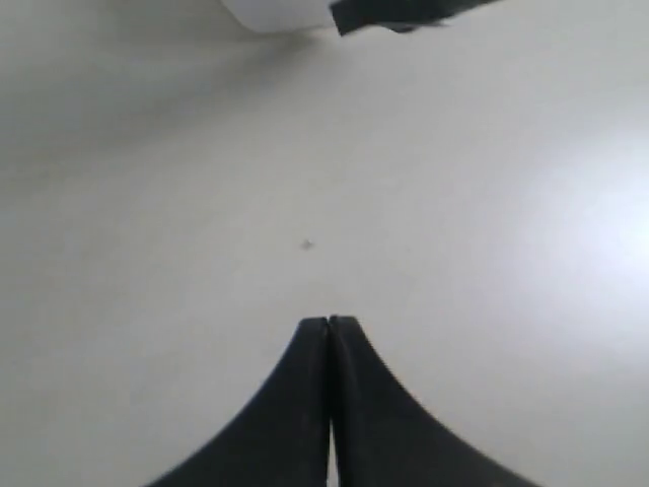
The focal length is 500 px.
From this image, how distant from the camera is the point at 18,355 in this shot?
242mm

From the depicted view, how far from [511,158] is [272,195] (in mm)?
204

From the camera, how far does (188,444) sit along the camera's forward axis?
243mm

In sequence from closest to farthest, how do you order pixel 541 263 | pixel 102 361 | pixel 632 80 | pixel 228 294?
pixel 102 361, pixel 228 294, pixel 541 263, pixel 632 80

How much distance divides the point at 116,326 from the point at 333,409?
0.633ft

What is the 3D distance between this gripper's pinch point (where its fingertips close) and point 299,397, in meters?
0.039

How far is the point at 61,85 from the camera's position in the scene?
0.328 m

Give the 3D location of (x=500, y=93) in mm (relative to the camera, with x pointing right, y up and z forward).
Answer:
(157, 112, 443)

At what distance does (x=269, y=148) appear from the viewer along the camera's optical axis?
347 millimetres

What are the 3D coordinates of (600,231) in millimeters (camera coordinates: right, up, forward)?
(216, -8, 391)

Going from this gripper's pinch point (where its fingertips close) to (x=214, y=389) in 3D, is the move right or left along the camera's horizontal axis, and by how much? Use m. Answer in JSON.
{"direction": "left", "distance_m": 0.057}

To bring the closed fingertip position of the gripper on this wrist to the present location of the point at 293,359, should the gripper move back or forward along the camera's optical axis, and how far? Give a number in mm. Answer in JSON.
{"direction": "back", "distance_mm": 26}

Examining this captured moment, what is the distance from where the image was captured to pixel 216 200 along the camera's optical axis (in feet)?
1.033

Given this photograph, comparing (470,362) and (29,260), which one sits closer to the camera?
(29,260)

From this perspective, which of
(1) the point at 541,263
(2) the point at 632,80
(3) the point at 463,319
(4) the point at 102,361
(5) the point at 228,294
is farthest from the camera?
(2) the point at 632,80

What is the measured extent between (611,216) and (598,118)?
0.365 ft

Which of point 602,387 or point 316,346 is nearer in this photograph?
point 316,346

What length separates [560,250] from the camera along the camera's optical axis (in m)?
0.371

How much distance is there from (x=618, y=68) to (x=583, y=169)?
0.167 meters

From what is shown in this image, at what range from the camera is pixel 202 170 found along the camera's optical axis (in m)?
0.323

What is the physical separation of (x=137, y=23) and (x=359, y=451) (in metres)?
0.381

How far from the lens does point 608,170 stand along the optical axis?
1.412 feet

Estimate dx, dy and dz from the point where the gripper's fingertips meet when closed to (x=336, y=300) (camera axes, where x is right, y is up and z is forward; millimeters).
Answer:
(7, -16, 182)

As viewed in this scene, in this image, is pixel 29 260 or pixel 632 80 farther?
pixel 632 80

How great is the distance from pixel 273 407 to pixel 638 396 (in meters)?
0.339

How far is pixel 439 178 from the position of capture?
1.229 ft

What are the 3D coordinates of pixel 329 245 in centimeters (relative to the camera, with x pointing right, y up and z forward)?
(0.4, -1.5, 32.0)
